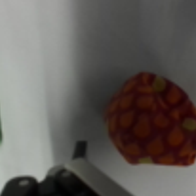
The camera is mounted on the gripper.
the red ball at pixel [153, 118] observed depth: 14.9 centimeters
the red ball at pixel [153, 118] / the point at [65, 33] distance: 9.7 centimeters
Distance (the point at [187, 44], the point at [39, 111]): 13.5 centimeters
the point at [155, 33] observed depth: 18.5 centimeters
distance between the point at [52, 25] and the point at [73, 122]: 8.1 centimeters
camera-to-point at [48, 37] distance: 18.8 centimeters
